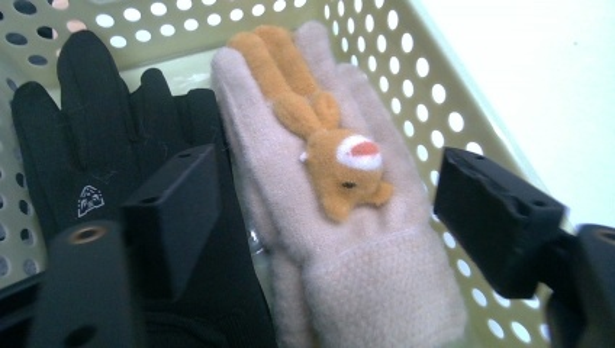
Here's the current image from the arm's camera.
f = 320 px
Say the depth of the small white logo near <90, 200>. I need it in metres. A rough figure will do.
approx. 0.14 metres

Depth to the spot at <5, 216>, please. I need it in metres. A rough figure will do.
approx. 0.14 metres

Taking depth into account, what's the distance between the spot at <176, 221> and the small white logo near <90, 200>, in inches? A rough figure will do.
approx. 4 inches

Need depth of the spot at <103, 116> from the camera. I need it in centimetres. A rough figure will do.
approx. 16 centimetres

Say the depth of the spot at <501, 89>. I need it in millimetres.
approx. 231 millimetres

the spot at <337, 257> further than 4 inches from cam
yes

